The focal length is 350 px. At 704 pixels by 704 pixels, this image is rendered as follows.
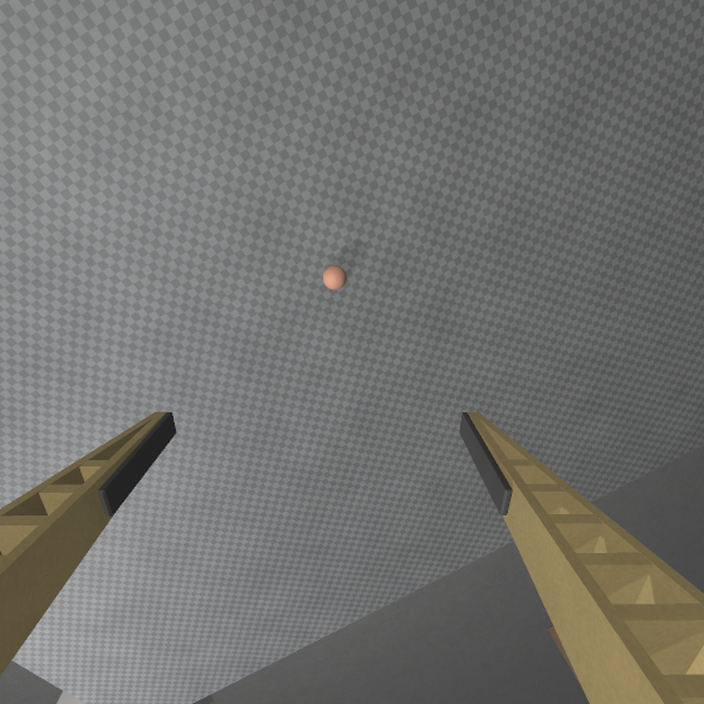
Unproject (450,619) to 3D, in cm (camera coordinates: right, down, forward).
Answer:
(52.8, 142.8, 189.1)

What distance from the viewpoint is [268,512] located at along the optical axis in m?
0.488

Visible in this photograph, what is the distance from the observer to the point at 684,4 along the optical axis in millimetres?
341

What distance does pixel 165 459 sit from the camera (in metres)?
0.440

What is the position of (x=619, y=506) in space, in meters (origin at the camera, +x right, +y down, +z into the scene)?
(1.324, 0.763, 1.752)

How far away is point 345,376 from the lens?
0.432 m

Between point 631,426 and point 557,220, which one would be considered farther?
point 631,426

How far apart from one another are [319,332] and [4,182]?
321 mm

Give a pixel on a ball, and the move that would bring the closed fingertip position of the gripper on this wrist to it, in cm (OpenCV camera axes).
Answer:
(335, 277), offset (-0.6, -10.1, 24.1)

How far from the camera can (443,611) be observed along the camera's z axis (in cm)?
186.1

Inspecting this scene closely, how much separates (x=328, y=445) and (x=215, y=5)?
1.491 feet

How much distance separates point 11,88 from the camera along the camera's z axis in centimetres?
30.0

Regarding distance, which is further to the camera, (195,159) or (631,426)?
(631,426)

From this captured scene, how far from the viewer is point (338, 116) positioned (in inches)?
13.27

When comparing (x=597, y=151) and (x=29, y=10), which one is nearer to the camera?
(x=29, y=10)

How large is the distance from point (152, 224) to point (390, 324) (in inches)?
10.55

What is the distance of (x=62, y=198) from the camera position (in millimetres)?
332

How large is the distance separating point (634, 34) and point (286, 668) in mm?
2563
